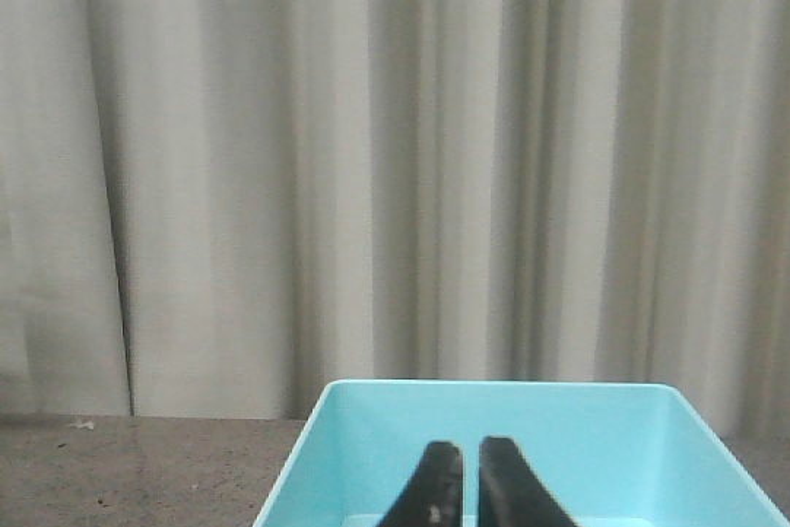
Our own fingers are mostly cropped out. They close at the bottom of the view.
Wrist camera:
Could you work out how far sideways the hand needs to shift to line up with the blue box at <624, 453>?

For the blue box at <624, 453>: 11.4 cm right.

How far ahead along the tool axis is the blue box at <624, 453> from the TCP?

Roughly 34.0 cm.

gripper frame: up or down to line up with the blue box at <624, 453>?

The gripper should go down.

